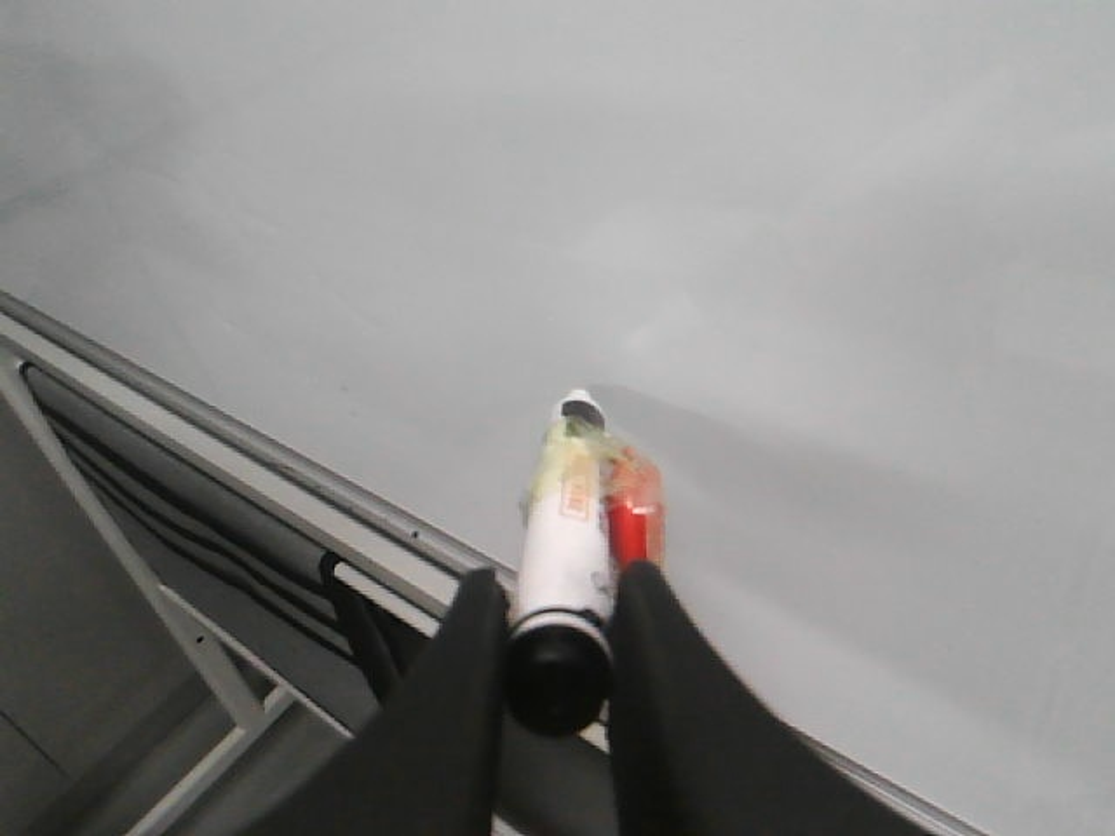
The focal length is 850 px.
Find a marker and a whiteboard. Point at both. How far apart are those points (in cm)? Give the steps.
Marker: pixel (560, 657), depth ≈ 9.9 cm
Whiteboard: pixel (807, 230), depth ≈ 18.0 cm
Difference across the image ≈ 8.3 cm
Depth difference = 18.0 − 9.9 = 8.1 cm
Straight-line distance = √(difference across the image² + depth difference²) = √(8.3² + 8.1²) = 11.6 cm
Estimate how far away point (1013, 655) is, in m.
0.214
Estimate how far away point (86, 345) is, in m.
0.545
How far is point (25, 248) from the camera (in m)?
0.512
